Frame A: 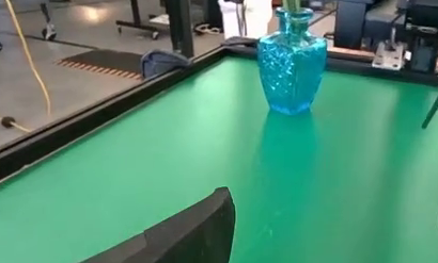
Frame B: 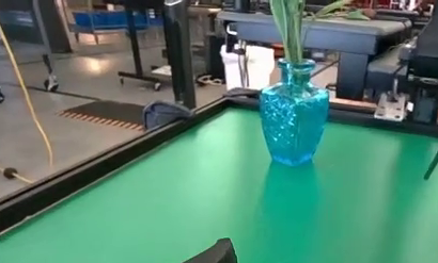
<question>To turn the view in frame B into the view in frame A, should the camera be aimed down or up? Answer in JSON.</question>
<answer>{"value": "down"}</answer>
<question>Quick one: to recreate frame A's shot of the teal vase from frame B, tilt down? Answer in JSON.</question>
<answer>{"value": "yes"}</answer>
